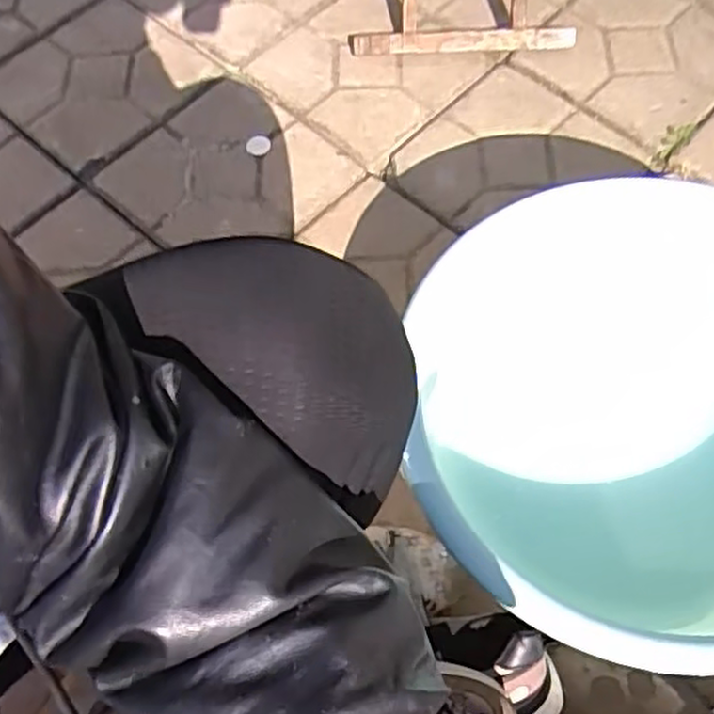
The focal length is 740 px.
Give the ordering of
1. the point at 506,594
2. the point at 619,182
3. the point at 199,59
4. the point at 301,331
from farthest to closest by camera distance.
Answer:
the point at 199,59
the point at 619,182
the point at 506,594
the point at 301,331

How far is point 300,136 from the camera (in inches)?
39.17

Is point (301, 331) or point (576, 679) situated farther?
point (576, 679)

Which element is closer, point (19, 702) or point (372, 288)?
point (372, 288)

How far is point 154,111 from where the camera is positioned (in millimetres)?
1071

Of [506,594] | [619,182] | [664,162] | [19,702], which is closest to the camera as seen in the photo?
[506,594]

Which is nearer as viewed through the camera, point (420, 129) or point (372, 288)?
point (372, 288)

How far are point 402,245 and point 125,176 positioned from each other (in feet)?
1.23

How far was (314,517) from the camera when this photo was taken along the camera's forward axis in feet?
0.93

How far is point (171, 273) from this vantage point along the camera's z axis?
0.32 meters

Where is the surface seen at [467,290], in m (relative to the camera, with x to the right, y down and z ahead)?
(0.104, -0.060, 0.708)

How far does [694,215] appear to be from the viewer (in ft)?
2.37

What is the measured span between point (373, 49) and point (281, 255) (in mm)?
832

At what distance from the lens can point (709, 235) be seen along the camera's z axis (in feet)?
2.38

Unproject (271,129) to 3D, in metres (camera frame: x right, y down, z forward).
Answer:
(-0.109, -0.289, 1.004)

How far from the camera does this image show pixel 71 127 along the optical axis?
106.5 centimetres

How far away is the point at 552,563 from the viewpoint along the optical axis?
2.218 ft

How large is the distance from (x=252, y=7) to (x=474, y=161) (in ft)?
1.49

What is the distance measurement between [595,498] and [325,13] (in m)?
0.79

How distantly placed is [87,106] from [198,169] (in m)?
0.21

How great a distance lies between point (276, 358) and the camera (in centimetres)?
31.6

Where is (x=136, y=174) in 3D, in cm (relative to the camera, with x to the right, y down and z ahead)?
(-28.1, -22.9, 99.2)

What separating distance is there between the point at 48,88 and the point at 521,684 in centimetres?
101.3
